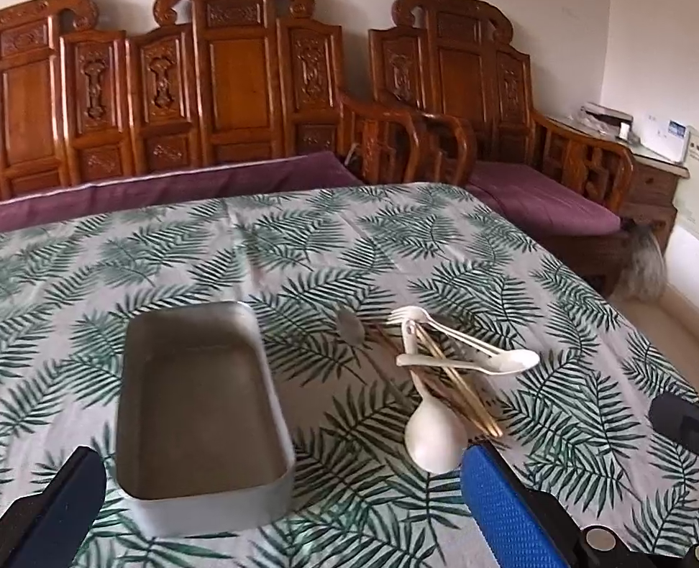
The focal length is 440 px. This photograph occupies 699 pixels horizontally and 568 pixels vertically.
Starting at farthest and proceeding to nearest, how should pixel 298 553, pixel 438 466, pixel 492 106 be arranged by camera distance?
1. pixel 492 106
2. pixel 438 466
3. pixel 298 553

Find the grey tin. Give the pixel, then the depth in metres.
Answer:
(203, 405), 0.362 metres

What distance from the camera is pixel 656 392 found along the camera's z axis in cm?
42.8

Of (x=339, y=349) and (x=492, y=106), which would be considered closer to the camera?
(x=339, y=349)

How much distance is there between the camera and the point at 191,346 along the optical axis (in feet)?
1.369

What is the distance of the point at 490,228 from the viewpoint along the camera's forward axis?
76.0 centimetres

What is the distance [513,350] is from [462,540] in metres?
0.228

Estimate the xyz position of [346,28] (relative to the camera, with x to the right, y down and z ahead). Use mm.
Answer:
(21, -898, 1371)

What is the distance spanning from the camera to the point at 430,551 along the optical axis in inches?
10.52

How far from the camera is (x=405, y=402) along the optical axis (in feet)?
1.289

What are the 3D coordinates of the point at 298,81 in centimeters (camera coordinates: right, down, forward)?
(-14.9, -67.1, 134.8)

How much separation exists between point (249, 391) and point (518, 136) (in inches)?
64.62

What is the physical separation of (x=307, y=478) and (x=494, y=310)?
1.083ft

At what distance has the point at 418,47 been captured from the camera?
1.434 metres

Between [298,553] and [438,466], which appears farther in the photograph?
[438,466]

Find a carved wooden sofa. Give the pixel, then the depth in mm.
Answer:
(212, 94), 1274 mm

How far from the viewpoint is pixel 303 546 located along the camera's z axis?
0.865ft

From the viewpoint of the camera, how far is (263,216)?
2.368ft

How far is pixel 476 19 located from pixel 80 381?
1738 millimetres
